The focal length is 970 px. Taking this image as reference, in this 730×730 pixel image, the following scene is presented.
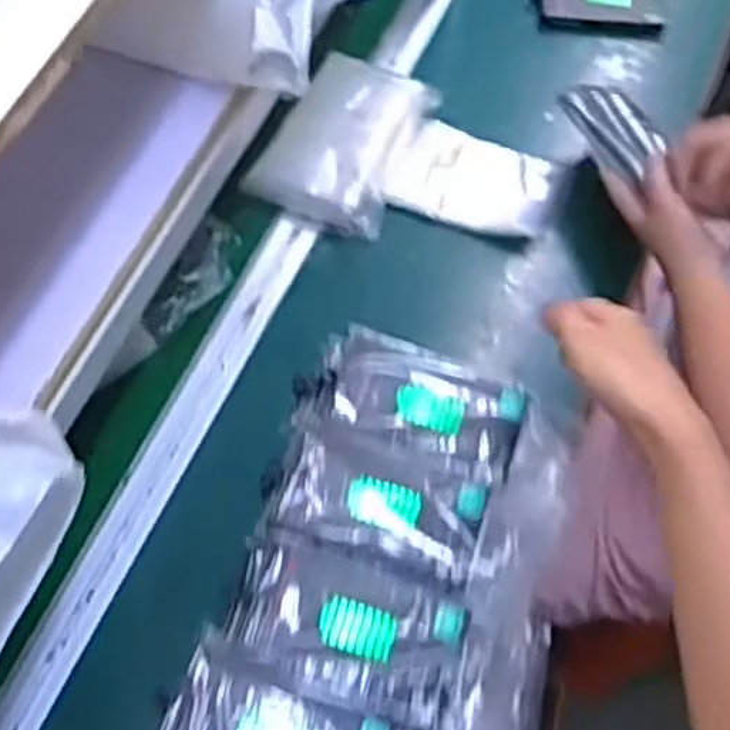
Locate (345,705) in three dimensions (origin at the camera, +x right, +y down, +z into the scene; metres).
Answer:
(-0.013, 0.208, 0.578)

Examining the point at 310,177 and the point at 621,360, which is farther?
the point at 310,177

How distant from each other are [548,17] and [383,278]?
37.0cm

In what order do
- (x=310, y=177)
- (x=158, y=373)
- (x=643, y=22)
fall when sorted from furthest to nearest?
(x=643, y=22)
(x=310, y=177)
(x=158, y=373)

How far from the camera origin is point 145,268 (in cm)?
68.4

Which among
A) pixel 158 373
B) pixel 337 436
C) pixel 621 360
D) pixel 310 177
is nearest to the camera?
pixel 621 360

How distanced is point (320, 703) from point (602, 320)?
285 millimetres

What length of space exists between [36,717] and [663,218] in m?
0.68

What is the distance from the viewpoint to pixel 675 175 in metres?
0.89

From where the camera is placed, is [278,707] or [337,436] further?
[337,436]

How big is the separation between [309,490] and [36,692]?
0.30 meters

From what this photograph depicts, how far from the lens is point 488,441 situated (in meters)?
0.67

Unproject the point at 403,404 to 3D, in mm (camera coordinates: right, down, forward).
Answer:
(25, 29, 680)

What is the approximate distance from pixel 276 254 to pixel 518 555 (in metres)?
0.41

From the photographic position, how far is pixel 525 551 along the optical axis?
2.181ft

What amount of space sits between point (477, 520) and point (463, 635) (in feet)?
0.26

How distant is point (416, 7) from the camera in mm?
1106

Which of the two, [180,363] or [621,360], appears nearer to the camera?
[621,360]

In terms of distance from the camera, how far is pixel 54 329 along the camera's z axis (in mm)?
631

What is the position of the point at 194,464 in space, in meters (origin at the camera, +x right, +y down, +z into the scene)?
(-0.151, 0.089, 0.840)

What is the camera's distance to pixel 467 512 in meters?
0.64

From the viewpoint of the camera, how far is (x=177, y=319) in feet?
2.79

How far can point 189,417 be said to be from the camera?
2.823 ft
